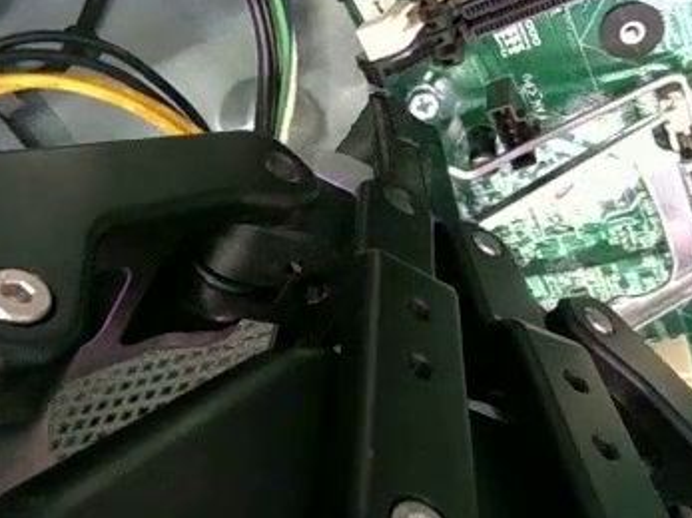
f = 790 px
Prompt: How far is point (621,96) from me, looking through this camera? Use m.
Response: Roughly 0.155 metres.

Prompt: How far is point (463,16) from me, looking through this camera? Use m.
Response: Roughly 0.148 metres.

Prompt: How far is point (639,104) from me, looking through this camera? Use m.
Response: Roughly 0.161 metres.

Prompt: How far is point (342,26) from me, looking through this camera? Use m.
Response: Roughly 0.169 metres.

Prompt: How far is point (30,405) from me, looking through this camera? Use m.
Response: Roughly 0.074 metres.

Prompt: How far is point (228,493) from me, looking through this camera? Use m.
Response: Roughly 0.070 metres.

